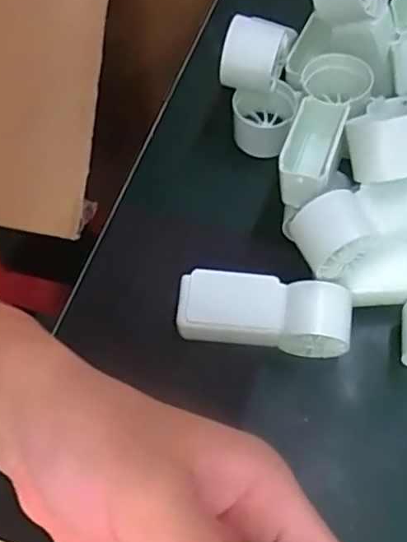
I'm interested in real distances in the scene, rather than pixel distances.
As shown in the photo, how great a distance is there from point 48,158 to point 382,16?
221mm

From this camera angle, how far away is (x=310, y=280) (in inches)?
12.41

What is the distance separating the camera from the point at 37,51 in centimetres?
34.0

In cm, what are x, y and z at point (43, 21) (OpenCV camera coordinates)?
(-8.3, -13.1, 33.7)

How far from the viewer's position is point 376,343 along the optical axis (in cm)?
34.0

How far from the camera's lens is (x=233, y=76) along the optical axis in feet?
1.206

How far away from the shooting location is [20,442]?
0.213m

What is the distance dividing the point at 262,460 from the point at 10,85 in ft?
0.824

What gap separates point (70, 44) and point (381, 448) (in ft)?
0.905

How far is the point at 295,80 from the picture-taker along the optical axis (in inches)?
15.49

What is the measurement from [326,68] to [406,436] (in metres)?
0.222

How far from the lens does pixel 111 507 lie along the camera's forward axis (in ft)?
0.581

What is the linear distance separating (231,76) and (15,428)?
24.6 centimetres

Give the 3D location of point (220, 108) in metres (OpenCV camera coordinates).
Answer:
(0.012, -0.103, 0.389)

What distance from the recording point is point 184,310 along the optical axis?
1.048 ft

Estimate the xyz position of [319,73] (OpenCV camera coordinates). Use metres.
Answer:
(0.072, -0.120, 0.368)

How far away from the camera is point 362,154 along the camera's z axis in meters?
0.308
